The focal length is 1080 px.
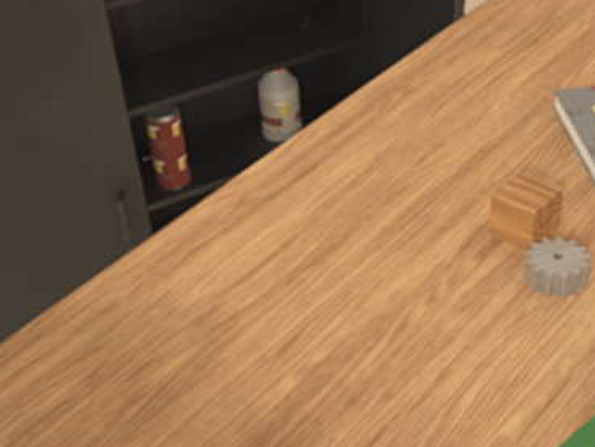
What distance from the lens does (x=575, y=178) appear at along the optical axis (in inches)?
31.17

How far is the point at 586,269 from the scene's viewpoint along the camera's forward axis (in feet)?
2.236

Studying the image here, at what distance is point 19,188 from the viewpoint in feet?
4.853

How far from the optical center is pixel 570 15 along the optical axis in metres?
1.005

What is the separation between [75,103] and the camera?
4.640 feet

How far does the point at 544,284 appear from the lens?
68.8cm

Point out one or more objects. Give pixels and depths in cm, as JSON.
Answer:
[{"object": "gear", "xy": [557, 268], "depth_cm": 68.2}, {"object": "cube", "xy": [525, 210], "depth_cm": 70.9}]
